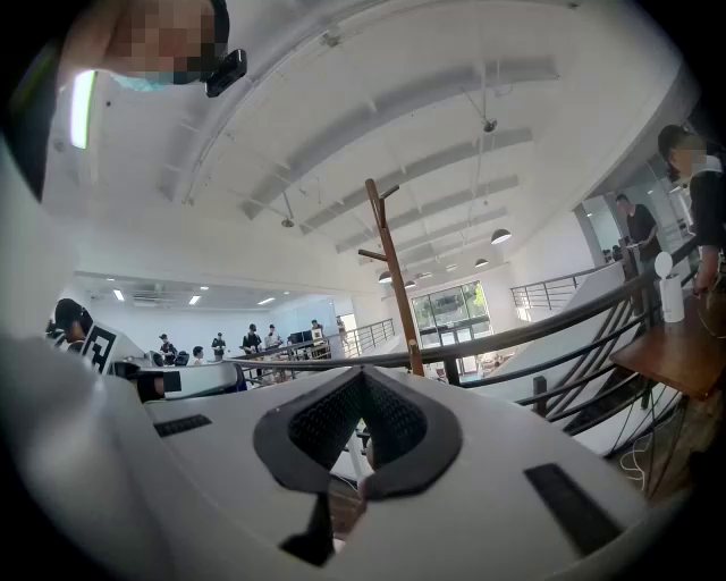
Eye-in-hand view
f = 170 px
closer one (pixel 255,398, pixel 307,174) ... Pixel 255,398.
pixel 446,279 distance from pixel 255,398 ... 702 cm.
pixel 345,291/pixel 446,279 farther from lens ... Pixel 446,279.
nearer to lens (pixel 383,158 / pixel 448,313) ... Pixel 383,158.
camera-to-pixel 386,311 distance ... 657 cm.
